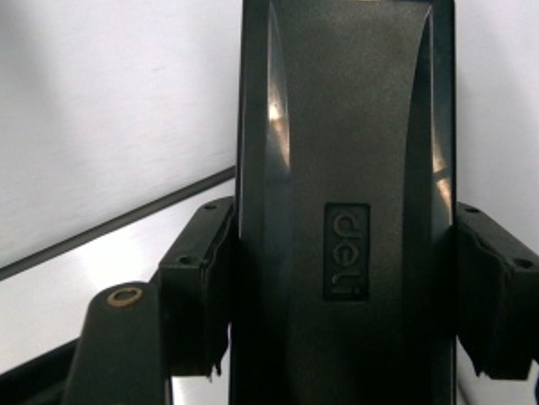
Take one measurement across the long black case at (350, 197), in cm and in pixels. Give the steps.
Real span ≈ 4.3 cm
Endpoints: (238, 197), (453, 197)
Apparent span = 453 - 238 = 215 px
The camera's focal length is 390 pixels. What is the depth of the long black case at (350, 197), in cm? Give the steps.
Distance from the camera = focal length × real span / apparent span = 390 × 4.3 / 215 = 7.8 cm
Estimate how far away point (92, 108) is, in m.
0.115
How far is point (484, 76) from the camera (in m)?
0.122
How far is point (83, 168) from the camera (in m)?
0.113
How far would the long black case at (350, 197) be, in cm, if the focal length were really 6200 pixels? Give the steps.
Distance from the camera = focal length × real span / apparent span = 6200 × 4.3 / 215 = 124.0 cm
